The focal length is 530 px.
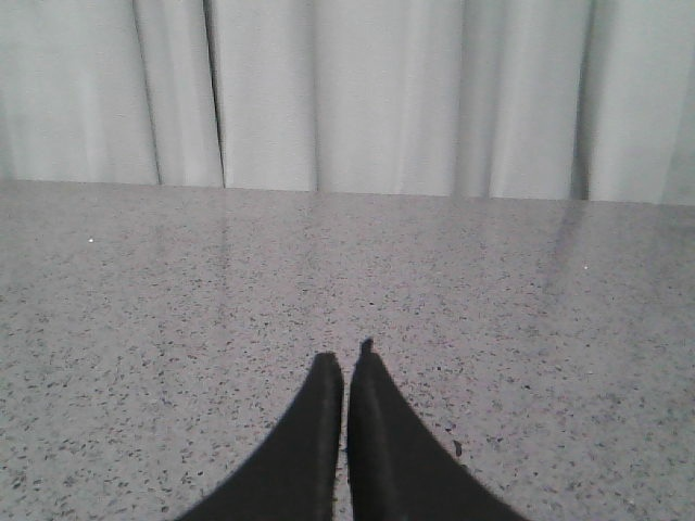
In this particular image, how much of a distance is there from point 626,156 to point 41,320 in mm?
582

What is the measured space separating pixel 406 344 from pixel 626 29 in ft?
1.465

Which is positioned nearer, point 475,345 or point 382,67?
point 475,345

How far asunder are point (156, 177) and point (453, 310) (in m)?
0.406

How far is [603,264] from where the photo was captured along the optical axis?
1.436 ft

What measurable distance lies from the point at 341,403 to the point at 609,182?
1.995 feet

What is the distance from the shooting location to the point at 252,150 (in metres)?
0.597

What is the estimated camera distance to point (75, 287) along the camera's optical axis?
0.374 m

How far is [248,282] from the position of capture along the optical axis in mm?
385

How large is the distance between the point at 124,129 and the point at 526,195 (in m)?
0.459

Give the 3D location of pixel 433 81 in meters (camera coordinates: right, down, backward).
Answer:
(0.089, -0.163, -0.556)

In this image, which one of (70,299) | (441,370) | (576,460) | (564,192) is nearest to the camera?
(576,460)

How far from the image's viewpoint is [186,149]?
60.1 centimetres

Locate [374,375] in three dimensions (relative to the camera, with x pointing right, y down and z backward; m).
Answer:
(0.005, 0.025, -0.100)

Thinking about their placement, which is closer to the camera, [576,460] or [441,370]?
[576,460]

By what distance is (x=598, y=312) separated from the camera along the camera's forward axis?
14.21 inches

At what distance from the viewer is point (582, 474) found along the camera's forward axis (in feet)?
0.739

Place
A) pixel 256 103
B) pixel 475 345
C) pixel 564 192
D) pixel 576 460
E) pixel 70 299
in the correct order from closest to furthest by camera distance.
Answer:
pixel 576 460 < pixel 475 345 < pixel 70 299 < pixel 256 103 < pixel 564 192

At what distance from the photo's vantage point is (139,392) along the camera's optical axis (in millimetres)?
268

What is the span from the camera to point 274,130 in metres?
0.589

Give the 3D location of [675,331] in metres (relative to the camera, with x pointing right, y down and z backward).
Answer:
(0.205, 0.058, -0.339)

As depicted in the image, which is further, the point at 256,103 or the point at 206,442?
the point at 256,103
